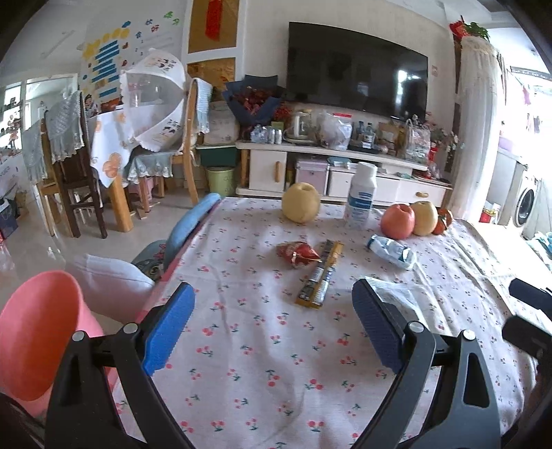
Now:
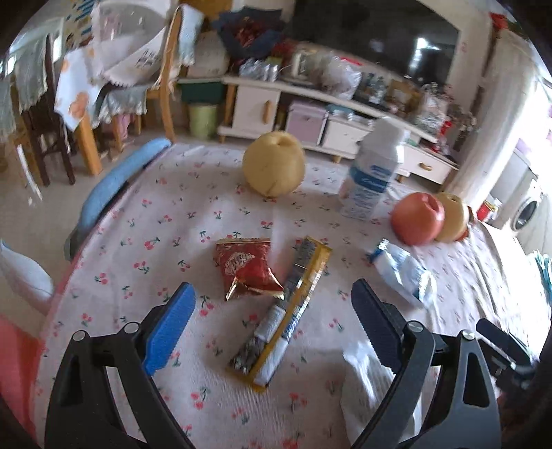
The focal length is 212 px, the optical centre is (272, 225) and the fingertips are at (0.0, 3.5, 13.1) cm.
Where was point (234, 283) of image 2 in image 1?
[295, 255]
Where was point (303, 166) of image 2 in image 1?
[319, 203]
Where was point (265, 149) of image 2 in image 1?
[295, 193]
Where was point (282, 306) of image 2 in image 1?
[321, 267]
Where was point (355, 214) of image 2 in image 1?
[355, 226]
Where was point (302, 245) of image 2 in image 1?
[325, 244]
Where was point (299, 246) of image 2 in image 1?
[324, 244]
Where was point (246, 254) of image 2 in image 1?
[297, 244]
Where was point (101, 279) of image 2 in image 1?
[203, 269]
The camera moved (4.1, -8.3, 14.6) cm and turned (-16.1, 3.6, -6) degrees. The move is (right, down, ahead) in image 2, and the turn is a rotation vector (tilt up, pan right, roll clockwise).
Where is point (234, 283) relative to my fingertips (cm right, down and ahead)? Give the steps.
In image 1: (295, 255)
Lens distortion: small
Corrected for the turn = (295, 255) rotated by (16.1, -3.6, 6) degrees = (281, 197)
Disparity in y = 197 - 283 = -86 px
Pixels from centre = 197 - 225 = -28 px
Depth = (focal length * move down - pixels from centre * move ahead) / disparity = (212 * (-8.3) - (-28) * 14.6) / (-86) = (-1759.6 - (-408.8)) / (-86) = -1350.8 / (-86) = 15.7 cm
Right of the camera = (x - centre x) * depth / focal length = (234 - 272) * 15.7 / 212 = -2.8 cm
Down from the camera = (y - centre y) * depth / focal length = (283 - 225) * 15.7 / 212 = 4.3 cm
Offset = (right, down, depth) - fingertips = (-2.8, 4.3, 15.7) - (0.0, 3.5, 13.1) = (-2.8, 0.8, 2.6) cm
Between the fingers? no
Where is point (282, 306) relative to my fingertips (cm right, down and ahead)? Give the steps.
In image 1: (321, 267)
Lens distortion: small
Corrected for the turn = (321, 267) rotated by (16.1, -3.6, 6) degrees = (305, 211)
Disparity in y = 211 - 306 = -95 px
Pixels from centre = 211 - 225 = -14 px
Depth = (focal length * move down - pixels from centre * move ahead) / disparity = (212 * (-8.3) - (-14) * 14.6) / (-95) = (-1759.6 - (-204.4)) / (-95) = -1555.2 / (-95) = 16.4 cm
Right of the camera ≈ 0.8 cm
Down from the camera ≈ 6.6 cm
Offset = (right, down, depth) - fingertips = (0.8, 6.6, 16.4) - (0.0, 3.5, 13.1) = (0.8, 3.1, 3.3) cm
Between the fingers? no
